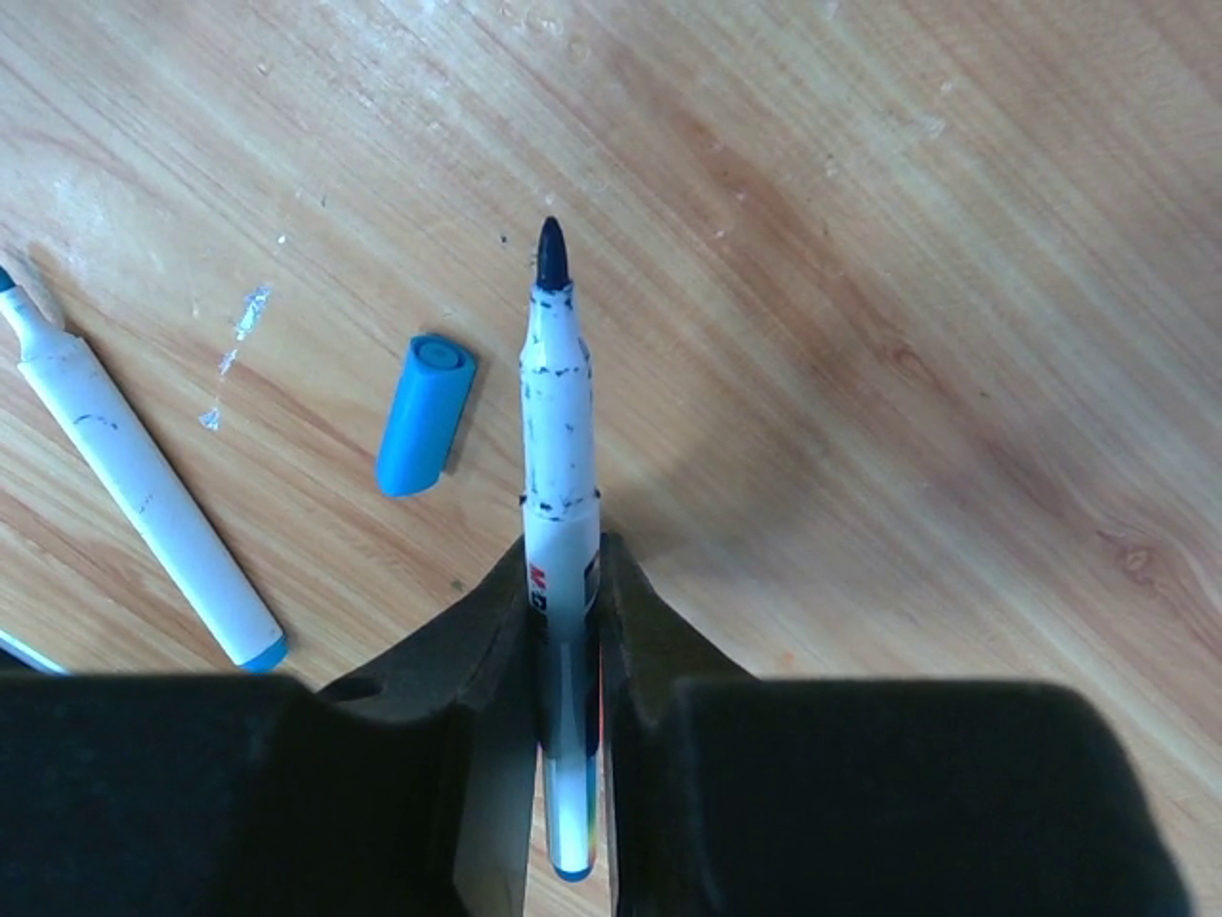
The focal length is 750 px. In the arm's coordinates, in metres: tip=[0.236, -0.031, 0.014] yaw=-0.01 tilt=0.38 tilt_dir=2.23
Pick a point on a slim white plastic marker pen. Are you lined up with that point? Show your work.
Slim white plastic marker pen: pixel (62, 367)
Spot straight below the gripper: (578, 539)
Gap right in the image ≈ -0.109 m
Gap up in the image ≈ 0.029 m
Image right, in the arm's axes = (cos(yaw), sin(yaw)) = (cos(-0.01), sin(-0.01)) = (1.000, -0.010)
Image up, in the arm's axes = (-sin(yaw), cos(yaw)) = (0.010, 1.000)
Move = gap right * image right + gap up * image up = -0.109 * (1.000, -0.010) + 0.029 * (0.010, 1.000) = (-0.109, 0.030) m
Target = tip + move = (0.236, -0.031) + (-0.109, 0.030) = (0.127, -0.001) m
Distance to move = sqrt((-0.109)^2 + 0.030^2) = 0.113 m
Lined up (within 0.02 m)? 0.113 >= 0.02, so no
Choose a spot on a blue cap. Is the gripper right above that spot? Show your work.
Blue cap: pixel (440, 371)
Spot straight below the gripper: (578, 539)
Gap right in the image ≈ -0.021 m
Gap up in the image ≈ 0.039 m
Image right, in the arm's axes = (cos(yaw), sin(yaw)) = (cos(-0.01), sin(-0.01)) = (1.000, -0.010)
Image up, in the arm's axes = (-sin(yaw), cos(yaw)) = (0.010, 1.000)
Move = gap right * image right + gap up * image up = -0.021 * (1.000, -0.010) + 0.039 * (0.010, 1.000) = (-0.021, 0.039) m
Target = tip + move = (0.236, -0.031) + (-0.021, 0.039) = (0.215, 0.008) m
Distance to move = sqrt((-0.021)^2 + 0.039^2) = 0.044 m
Lined up (within 0.02 m)? 0.044 >= 0.02, so no
